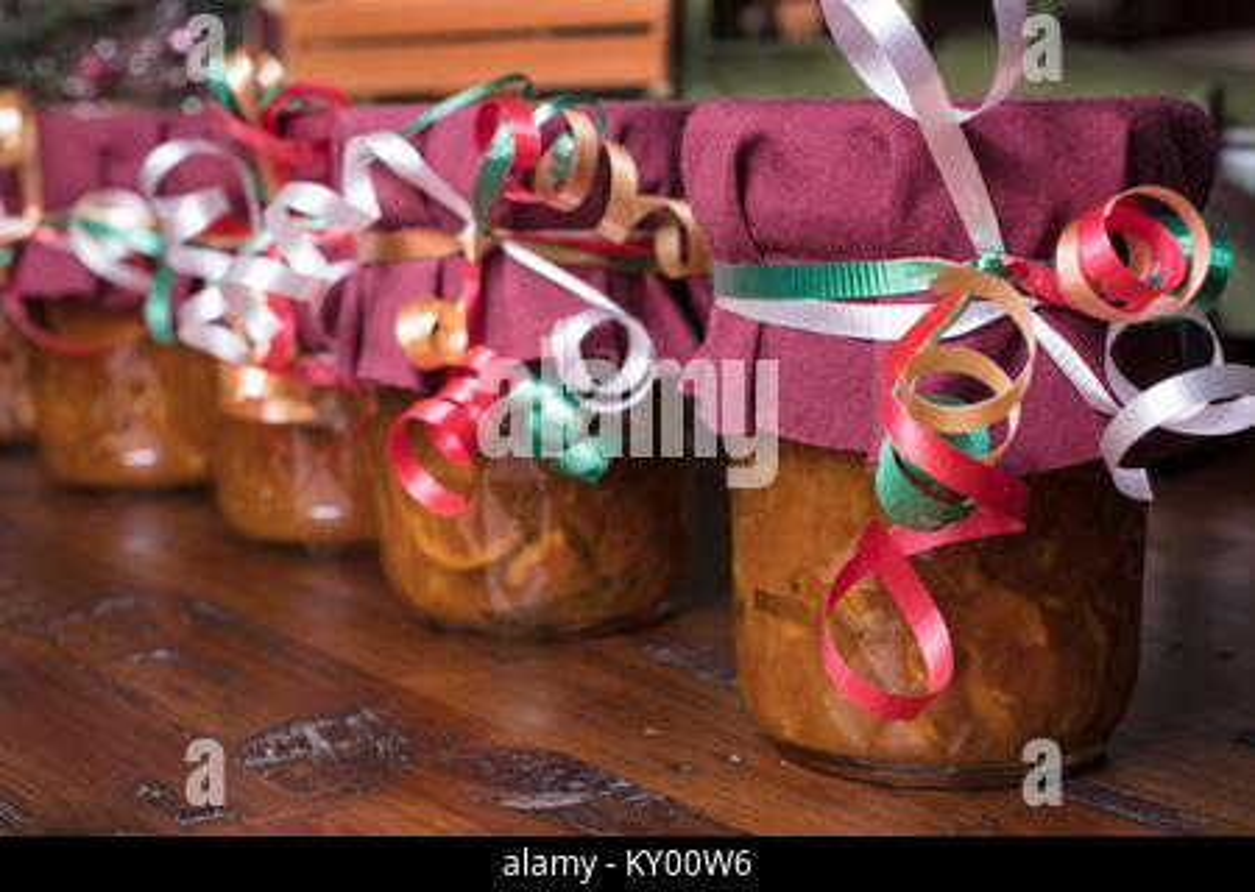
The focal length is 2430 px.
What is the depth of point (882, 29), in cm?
43.8
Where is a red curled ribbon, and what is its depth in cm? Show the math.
Position in the image: (974, 472)
Opposite edges: (829, 673), (1142, 188)
Apparent size = sqrt((1142 - 829)^2 + (673 - 188)^2) = 577 px
True size ≈ 10.4 cm
Distance from the camera = focal length * true size / apparent size = 2430 * 10.4 / 577 = 43.8 cm
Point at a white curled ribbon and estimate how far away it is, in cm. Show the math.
Position in the image: (436, 188)
Opposite edges: (280, 193), (653, 366)
Apparent size = sqrt((653 - 280)^2 + (366 - 193)^2) = 411 px
True size ≈ 9.5 cm
Distance from the camera = focal length * true size / apparent size = 2430 * 9.5 / 411 = 56.2 cm
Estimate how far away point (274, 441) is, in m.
0.66
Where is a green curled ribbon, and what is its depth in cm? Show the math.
Position in the image: (559, 430)
Opposite edges: (522, 380), (598, 480)
Apparent size = sqrt((598 - 522)^2 + (480 - 380)^2) = 126 px
True size ≈ 2.8 cm
Distance from the camera = focal length * true size / apparent size = 2430 * 2.8 / 126 = 54.0 cm
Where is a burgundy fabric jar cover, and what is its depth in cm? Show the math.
Position in the image: (913, 216)
Opposite edges: (718, 260), (1208, 188)
Apparent size = sqrt((1208 - 718)^2 + (260 - 188)^2) = 495 px
True size ≈ 9.2 cm
Distance from the camera = focal length * true size / apparent size = 2430 * 9.2 / 495 = 45.2 cm
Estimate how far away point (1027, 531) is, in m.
0.46
